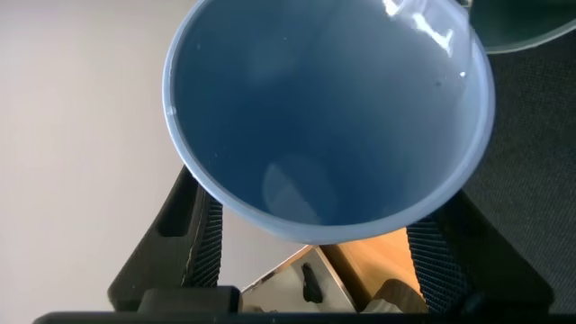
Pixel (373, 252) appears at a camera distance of one hundred seventy-six centimetres.
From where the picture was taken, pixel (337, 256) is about two hundred twelve centimetres away.
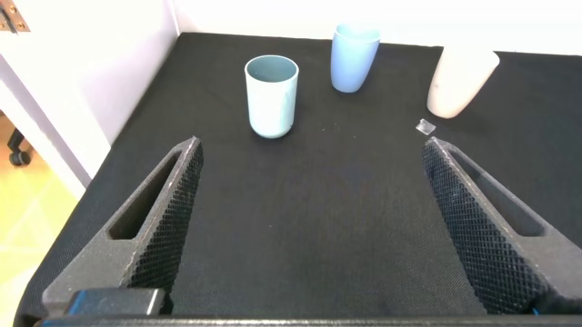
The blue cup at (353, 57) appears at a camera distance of forty-seven centimetres.
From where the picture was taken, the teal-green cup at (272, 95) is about thirty-eight centimetres away.
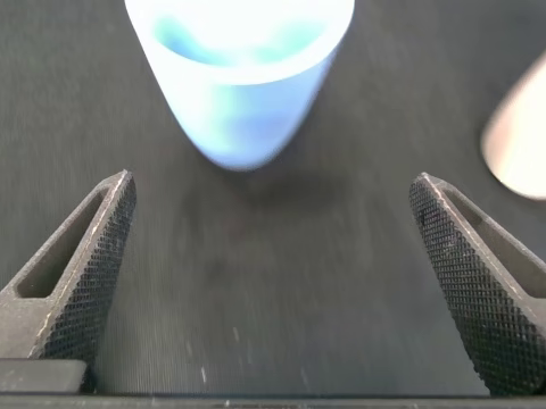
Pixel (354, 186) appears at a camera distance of twenty-one centimetres.
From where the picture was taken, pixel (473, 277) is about nine centimetres away.
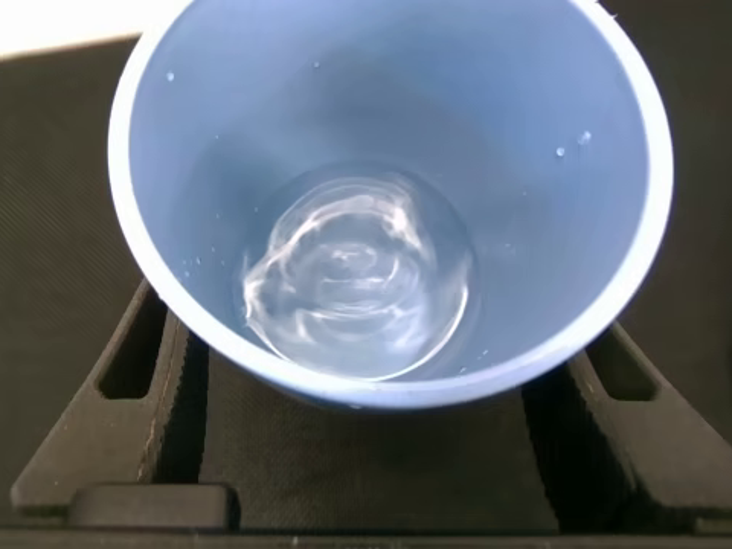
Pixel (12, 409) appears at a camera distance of eighteen centimetres.
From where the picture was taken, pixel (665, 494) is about seven centimetres away.
